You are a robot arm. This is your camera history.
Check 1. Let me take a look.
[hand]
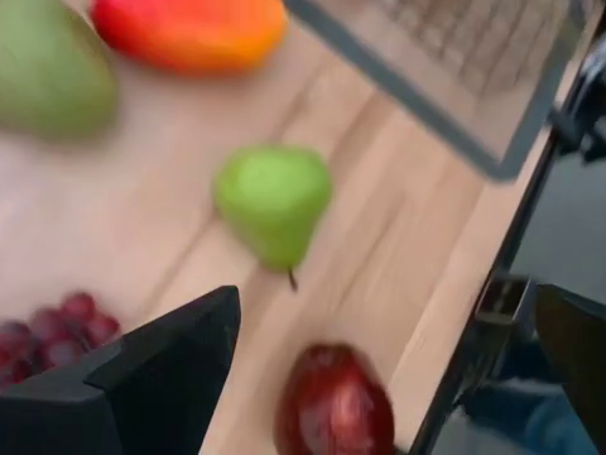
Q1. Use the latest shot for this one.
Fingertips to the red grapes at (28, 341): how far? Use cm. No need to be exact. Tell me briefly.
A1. I'd put it at 21 cm.

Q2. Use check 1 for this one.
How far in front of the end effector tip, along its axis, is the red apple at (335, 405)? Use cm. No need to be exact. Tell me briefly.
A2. 9 cm ahead.

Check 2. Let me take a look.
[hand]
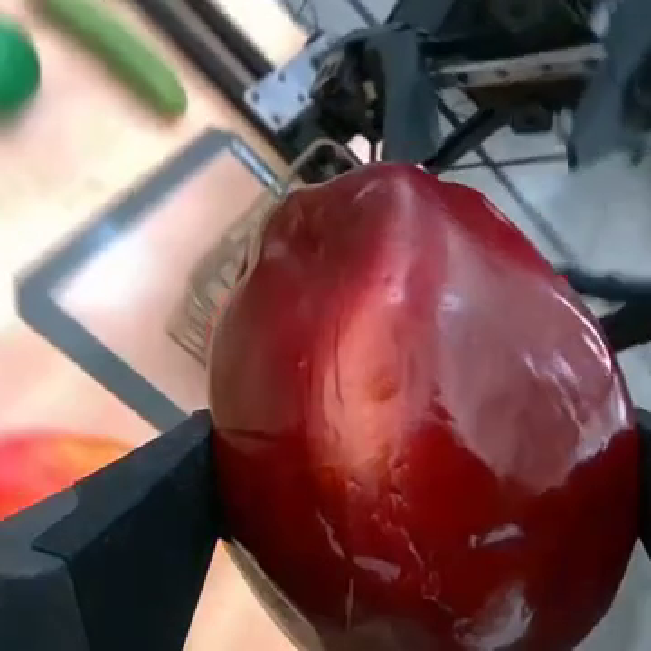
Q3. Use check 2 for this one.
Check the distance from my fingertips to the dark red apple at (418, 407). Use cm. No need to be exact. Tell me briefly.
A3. approx 3 cm

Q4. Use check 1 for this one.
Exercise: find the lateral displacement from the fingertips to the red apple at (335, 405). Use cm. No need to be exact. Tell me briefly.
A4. 2 cm to the left or so.

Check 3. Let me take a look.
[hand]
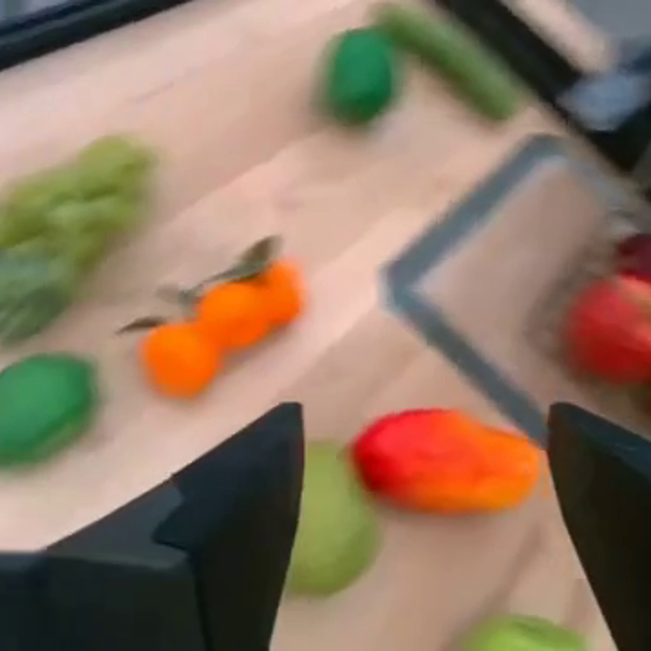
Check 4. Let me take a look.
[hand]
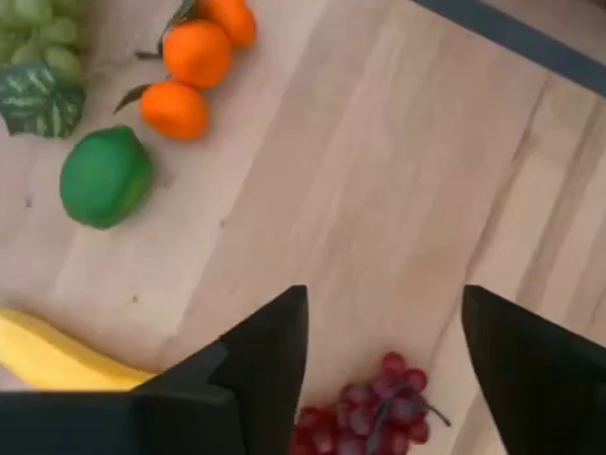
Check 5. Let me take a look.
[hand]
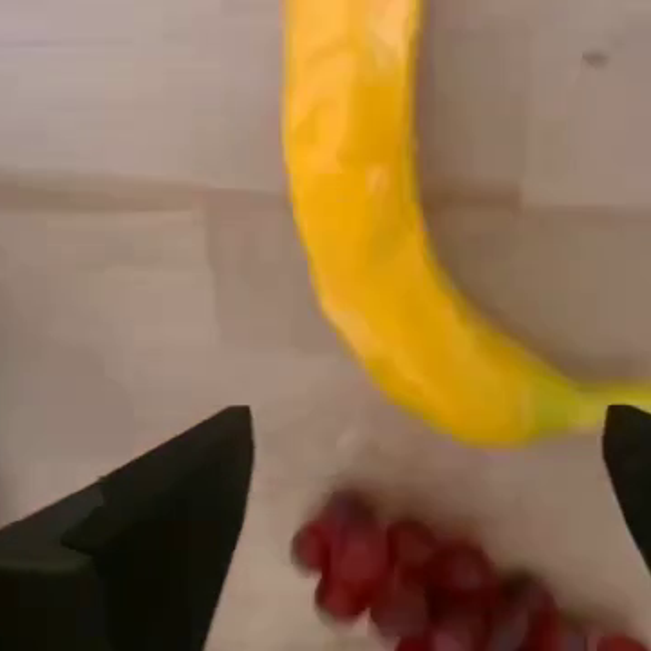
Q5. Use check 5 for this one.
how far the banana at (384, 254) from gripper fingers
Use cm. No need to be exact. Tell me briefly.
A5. About 5 cm straight-line.

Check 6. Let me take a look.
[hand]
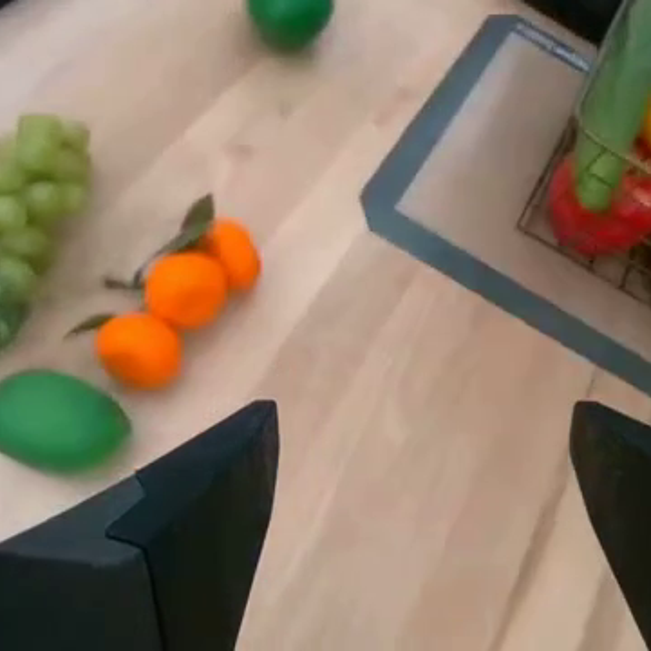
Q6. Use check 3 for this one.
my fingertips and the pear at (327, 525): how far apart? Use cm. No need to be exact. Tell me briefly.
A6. 19 cm, roughly.

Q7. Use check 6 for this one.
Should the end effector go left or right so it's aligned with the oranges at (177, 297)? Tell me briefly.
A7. From what I can see, left.

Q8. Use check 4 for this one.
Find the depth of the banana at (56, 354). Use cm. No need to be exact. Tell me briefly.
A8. It's about 27 cm away.

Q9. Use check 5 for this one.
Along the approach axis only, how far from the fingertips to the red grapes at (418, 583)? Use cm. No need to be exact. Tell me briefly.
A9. 5 cm in the pointing direction.

